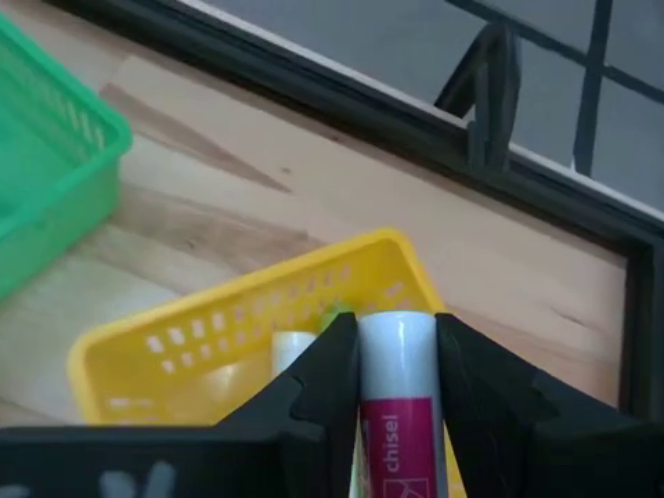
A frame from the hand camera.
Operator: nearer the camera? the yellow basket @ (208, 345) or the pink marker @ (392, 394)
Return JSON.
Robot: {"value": "pink marker"}
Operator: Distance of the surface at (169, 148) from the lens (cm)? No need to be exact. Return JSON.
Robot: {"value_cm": 22}
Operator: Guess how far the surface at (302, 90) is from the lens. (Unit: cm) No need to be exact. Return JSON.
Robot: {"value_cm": 24}
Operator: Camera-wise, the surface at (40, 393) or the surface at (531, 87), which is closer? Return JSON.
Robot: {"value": "surface at (40, 393)"}
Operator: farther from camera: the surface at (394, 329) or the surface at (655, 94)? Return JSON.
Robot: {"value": "surface at (655, 94)"}
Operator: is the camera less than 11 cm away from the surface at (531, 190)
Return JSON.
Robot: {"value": false}
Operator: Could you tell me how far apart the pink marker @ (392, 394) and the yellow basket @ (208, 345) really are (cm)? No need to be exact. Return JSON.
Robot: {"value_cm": 10}
